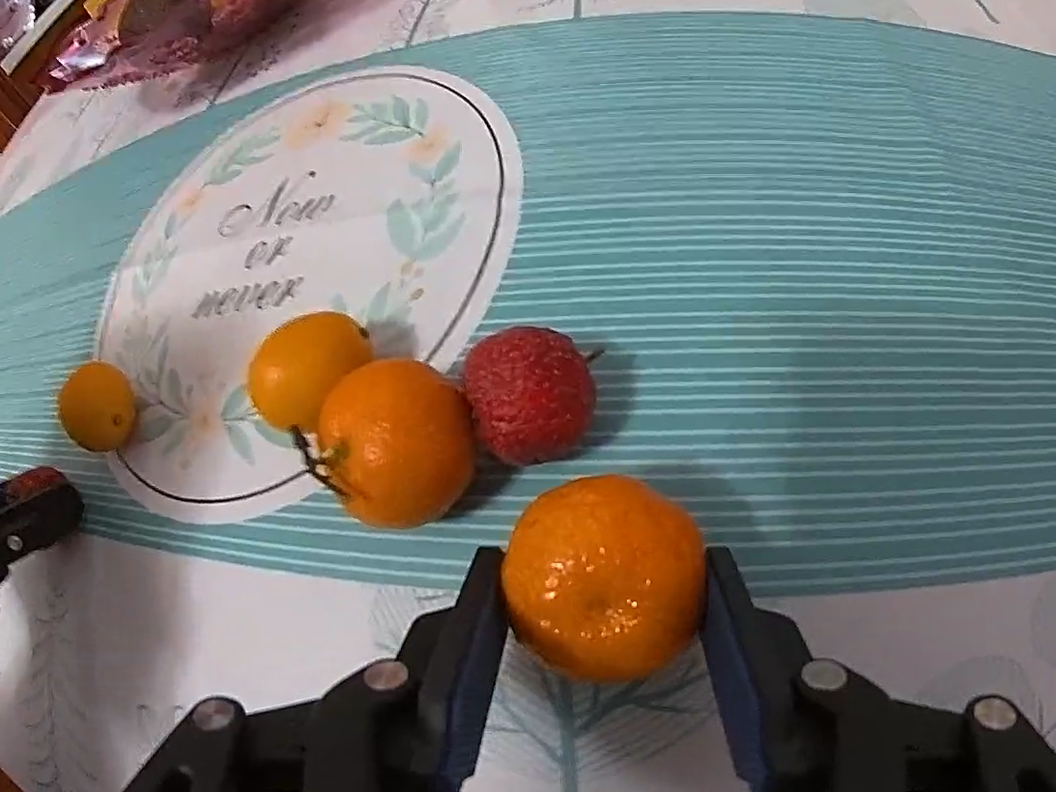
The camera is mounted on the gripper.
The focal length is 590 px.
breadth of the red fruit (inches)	1.1
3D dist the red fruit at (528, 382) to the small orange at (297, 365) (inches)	2.5
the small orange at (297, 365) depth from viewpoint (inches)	5.4
